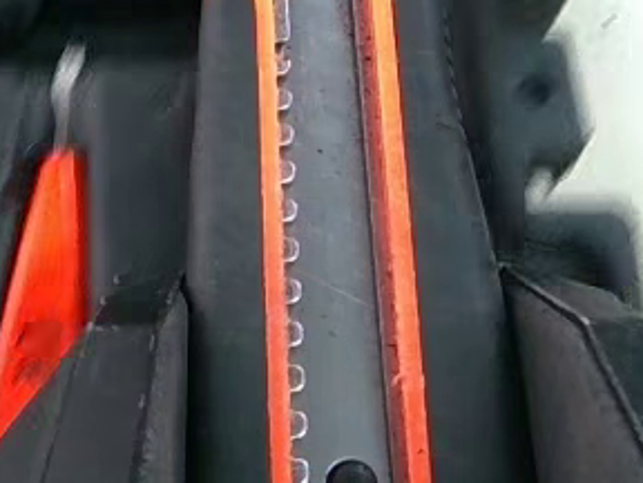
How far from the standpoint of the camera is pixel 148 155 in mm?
126

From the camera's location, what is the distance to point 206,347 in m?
0.08

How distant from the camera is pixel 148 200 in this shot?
0.12 meters

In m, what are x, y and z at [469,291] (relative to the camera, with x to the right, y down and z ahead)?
(0.014, 0.005, 0.087)

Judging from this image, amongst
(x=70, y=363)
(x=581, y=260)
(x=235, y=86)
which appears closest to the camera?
(x=70, y=363)

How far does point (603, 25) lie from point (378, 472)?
0.369ft

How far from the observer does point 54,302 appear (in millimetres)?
118

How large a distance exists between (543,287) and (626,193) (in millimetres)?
72

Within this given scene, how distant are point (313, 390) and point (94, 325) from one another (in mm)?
22

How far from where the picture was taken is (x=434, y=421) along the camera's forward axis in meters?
0.08

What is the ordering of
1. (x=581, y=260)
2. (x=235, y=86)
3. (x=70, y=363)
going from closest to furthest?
(x=70, y=363), (x=235, y=86), (x=581, y=260)

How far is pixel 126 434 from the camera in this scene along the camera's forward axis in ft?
0.21

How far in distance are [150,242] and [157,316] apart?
0.147 ft

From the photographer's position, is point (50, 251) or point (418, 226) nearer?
point (418, 226)

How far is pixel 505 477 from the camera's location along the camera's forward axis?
0.08 metres

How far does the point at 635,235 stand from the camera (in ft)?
0.39

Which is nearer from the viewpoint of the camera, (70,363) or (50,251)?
(70,363)

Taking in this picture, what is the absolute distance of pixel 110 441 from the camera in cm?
6.3

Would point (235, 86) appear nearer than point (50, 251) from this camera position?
Yes

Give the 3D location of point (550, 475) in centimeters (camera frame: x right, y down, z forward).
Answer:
(2.0, 2.0, 7.7)

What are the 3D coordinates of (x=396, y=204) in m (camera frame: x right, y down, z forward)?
(0.007, -0.004, 0.090)
